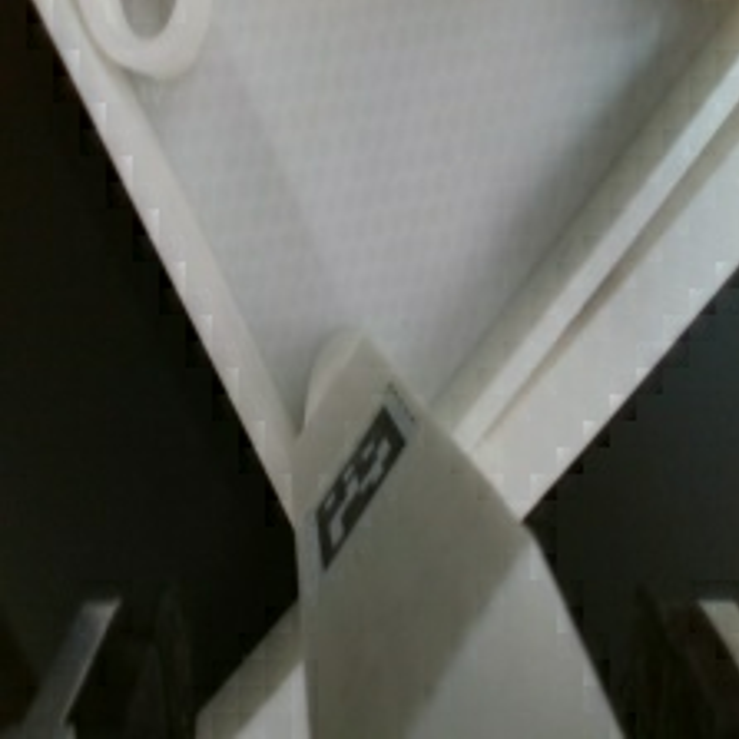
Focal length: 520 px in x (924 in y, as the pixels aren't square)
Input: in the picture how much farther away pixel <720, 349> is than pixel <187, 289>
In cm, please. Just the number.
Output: 4.3
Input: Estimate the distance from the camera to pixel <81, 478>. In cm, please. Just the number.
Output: 19.3
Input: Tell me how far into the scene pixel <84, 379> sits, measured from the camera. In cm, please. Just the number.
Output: 18.9
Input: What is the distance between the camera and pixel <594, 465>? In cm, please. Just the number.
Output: 20.7
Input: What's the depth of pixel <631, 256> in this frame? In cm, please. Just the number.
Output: 17.1
